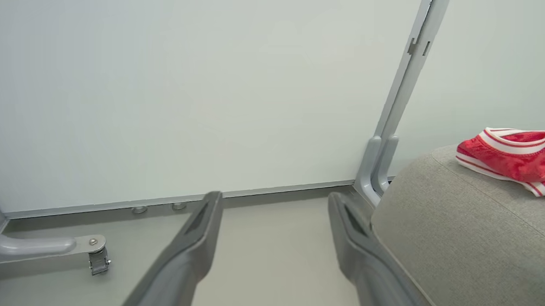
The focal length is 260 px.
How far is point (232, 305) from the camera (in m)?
0.551
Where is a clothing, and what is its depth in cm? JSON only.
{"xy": [529, 157], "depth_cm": 37.1}
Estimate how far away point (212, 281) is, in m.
0.587
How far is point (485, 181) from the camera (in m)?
0.426
